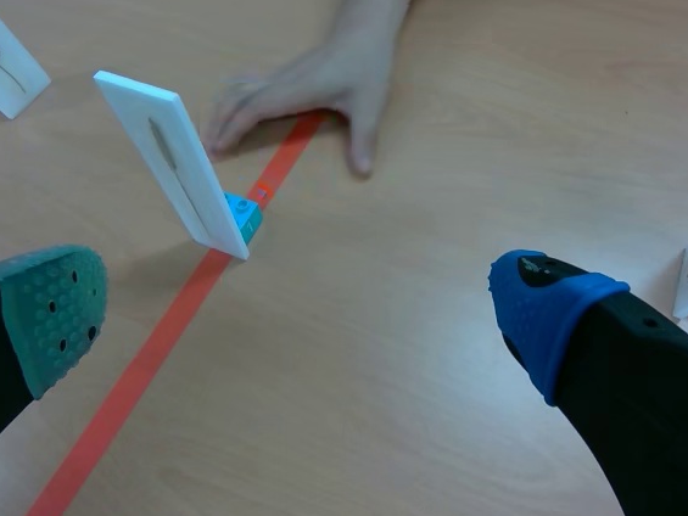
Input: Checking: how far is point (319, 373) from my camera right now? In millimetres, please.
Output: Estimated at 307 mm.
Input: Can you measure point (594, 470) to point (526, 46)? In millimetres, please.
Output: Close to 367 mm.
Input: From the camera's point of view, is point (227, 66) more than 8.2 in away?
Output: Yes.
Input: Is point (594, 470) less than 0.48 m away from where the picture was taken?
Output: Yes.
